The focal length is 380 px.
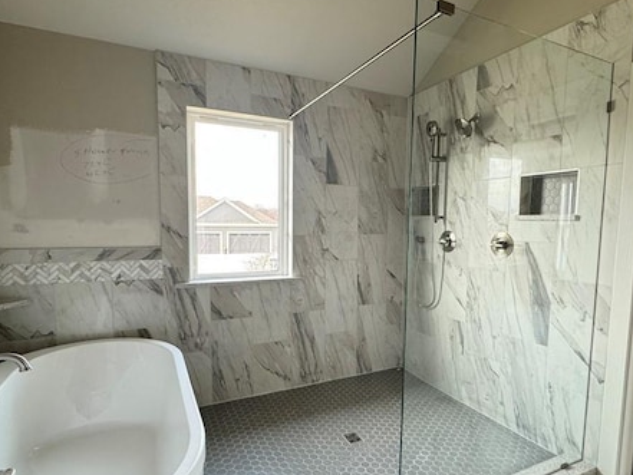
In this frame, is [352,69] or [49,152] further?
[352,69]

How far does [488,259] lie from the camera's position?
243 centimetres

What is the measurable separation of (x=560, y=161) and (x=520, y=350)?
1130 mm

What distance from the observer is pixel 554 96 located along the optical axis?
213cm

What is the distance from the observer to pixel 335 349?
10.2 ft

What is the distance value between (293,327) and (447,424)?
126 centimetres

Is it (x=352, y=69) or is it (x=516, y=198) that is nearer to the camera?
(x=516, y=198)

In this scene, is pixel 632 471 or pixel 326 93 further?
pixel 326 93

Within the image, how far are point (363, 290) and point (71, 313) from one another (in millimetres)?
2126

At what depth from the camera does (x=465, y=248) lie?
256 centimetres

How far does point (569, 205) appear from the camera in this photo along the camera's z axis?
2.07 meters

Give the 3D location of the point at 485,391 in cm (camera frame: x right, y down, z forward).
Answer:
(113, 103, 247)

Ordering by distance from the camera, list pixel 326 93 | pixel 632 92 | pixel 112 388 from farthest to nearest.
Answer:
pixel 326 93 > pixel 112 388 > pixel 632 92

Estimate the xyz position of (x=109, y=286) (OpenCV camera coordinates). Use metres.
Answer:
(-1.32, 0.32, 2.40)

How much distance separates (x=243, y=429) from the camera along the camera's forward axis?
233 centimetres

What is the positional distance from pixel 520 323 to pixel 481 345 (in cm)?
33

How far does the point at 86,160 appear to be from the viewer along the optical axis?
2322 mm

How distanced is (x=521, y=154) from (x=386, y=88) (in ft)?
4.32

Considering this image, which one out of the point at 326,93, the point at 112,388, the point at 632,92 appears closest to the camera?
the point at 632,92

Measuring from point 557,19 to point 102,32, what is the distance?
8.49ft

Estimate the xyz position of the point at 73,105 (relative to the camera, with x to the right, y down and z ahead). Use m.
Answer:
(-1.44, -0.78, 2.29)

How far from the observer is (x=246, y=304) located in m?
2.77

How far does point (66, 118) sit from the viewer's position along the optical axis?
2272mm
